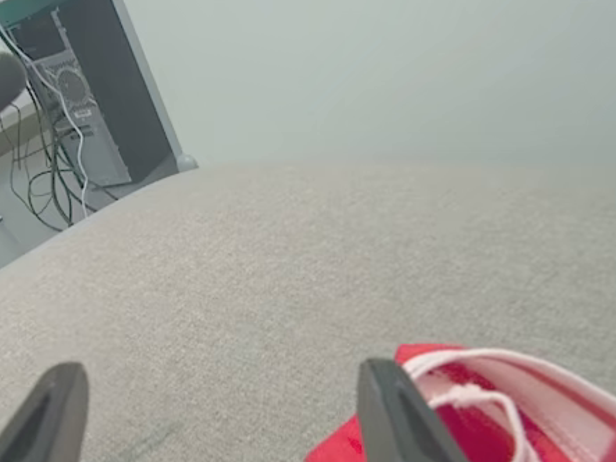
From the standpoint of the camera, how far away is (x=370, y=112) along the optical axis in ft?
2.593

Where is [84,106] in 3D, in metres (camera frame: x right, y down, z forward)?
(-0.495, -0.276, 1.495)

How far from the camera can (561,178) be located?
0.383 m

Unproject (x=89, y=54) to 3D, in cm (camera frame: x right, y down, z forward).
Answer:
(-47.2, -37.9, 147.3)

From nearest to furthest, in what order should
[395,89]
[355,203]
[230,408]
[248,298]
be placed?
[230,408] → [248,298] → [355,203] → [395,89]

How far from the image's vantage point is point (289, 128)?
87.9 cm

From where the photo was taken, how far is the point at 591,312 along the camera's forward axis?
26.6 centimetres

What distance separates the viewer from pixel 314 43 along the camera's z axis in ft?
2.595

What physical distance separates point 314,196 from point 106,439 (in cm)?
23.4

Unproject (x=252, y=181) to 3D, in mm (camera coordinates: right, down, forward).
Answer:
(-44, -38, 530)

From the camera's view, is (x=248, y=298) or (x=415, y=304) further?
(x=248, y=298)

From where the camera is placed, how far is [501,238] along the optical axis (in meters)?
0.337

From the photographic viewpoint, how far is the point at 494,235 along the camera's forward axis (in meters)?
0.341

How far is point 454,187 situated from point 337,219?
6.8 centimetres

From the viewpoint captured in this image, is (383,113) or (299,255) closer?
(299,255)

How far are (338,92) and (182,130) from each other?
11.52 inches

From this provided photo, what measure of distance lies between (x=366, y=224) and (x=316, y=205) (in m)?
0.059

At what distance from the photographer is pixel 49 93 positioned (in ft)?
4.759

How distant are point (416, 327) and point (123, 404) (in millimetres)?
133

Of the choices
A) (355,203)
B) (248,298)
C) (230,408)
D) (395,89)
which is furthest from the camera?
(395,89)

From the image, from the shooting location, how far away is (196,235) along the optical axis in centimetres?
46.0

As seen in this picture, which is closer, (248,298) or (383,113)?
(248,298)

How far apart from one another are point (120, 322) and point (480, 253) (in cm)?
19.2
